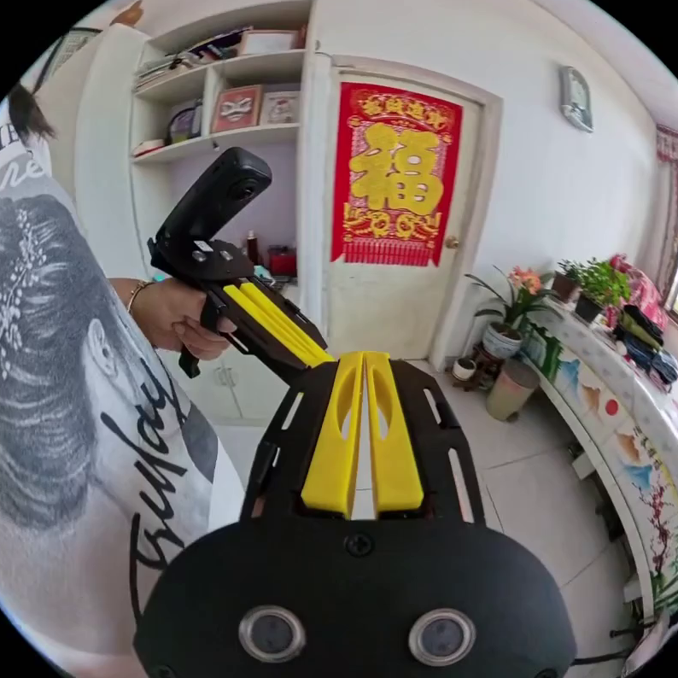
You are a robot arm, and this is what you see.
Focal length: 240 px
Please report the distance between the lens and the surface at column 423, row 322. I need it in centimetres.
The distance from the camera to the surface at column 423, row 322 is 157.6 cm.
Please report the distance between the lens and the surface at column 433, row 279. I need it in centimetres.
The distance from the camera to the surface at column 433, row 279 is 140.5 cm.
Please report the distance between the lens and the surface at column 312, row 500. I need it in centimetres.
The distance from the camera to the surface at column 312, row 500 is 5.5 cm.
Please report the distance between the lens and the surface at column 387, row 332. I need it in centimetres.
The distance from the camera to the surface at column 387, row 332 is 162.1 cm.
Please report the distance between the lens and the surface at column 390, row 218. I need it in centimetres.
The distance from the camera to the surface at column 390, row 218 is 120.7 cm.
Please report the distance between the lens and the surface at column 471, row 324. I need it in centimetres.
The distance from the camera to the surface at column 471, row 324 is 140.1 cm.
